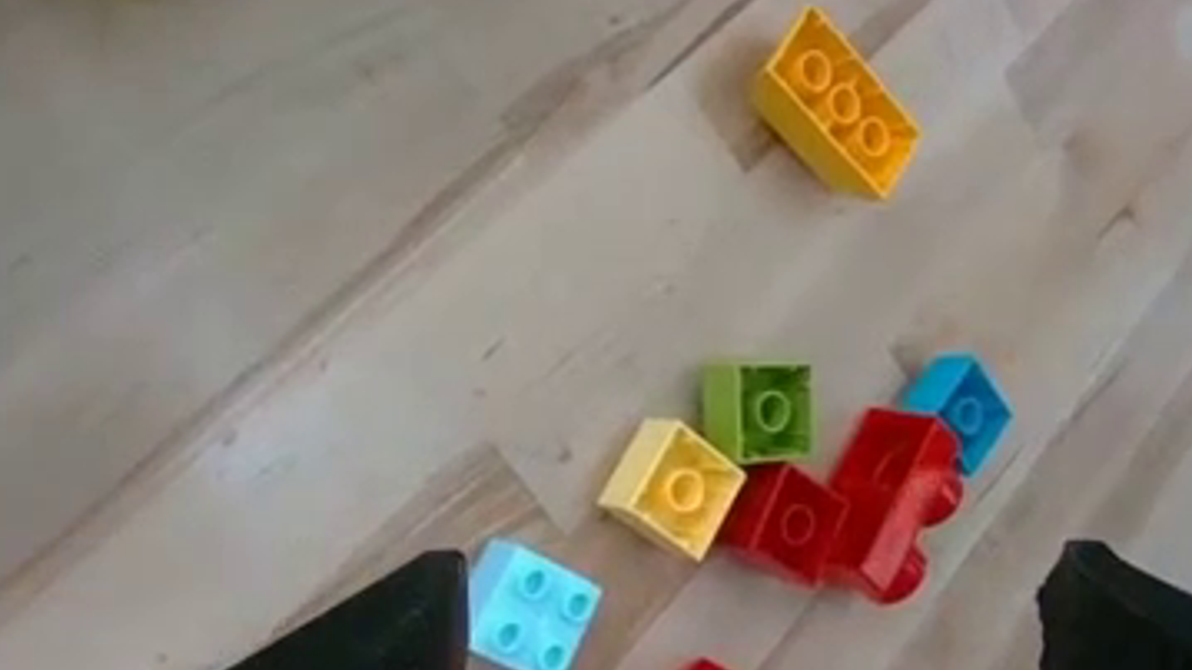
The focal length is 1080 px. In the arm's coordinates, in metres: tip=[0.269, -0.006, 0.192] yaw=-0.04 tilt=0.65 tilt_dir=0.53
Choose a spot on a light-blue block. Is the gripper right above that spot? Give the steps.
Light-blue block: at (529, 602)
Going straight down, the gripper lands at: (274, 462)
Offset right in the picture ≈ 0.065 m
Offset up in the picture ≈ -0.040 m
Picture right, in the arm's axes = (cos(yaw), sin(yaw)) = (cos(-0.04), sin(-0.04)) = (0.999, -0.040)
Picture up, in the arm's axes = (-sin(yaw), cos(yaw)) = (0.040, 0.999)
Move = offset right × picture right + offset up × picture up = 0.065 × (0.999, -0.040) + (-0.040) × (0.040, 0.999) = (0.063, -0.043) m
Target = tip + move = (0.269, -0.006) + (0.063, -0.043) = (0.332, -0.049) m
Distance to move = √(0.063² + (-0.043)²) = 0.076 m
Lined up (within 0.02 m)? 0.076 ≥ 0.02, so no
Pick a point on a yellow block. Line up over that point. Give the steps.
Yellow block: at (679, 479)
Going straight down, the gripper lands at: (274, 462)
Offset right in the picture ≈ 0.116 m
Offset up in the picture ≈ -0.008 m
Picture right, in the arm's axes = (cos(yaw), sin(yaw)) = (cos(-0.04), sin(-0.04)) = (0.999, -0.040)
Picture up, in the arm's axes = (-sin(yaw), cos(yaw)) = (0.040, 0.999)
Move = offset right × picture right + offset up × picture up = 0.116 × (0.999, -0.040) + (-0.008) × (0.040, 0.999) = (0.116, -0.013) m
Target = tip + move = (0.269, -0.006) + (0.116, -0.013) = (0.385, -0.019) m
Distance to move = √(0.116² + (-0.013)²) = 0.117 m
Lined up already (within 0.02 m)? 0.117 ≥ 0.02, so no
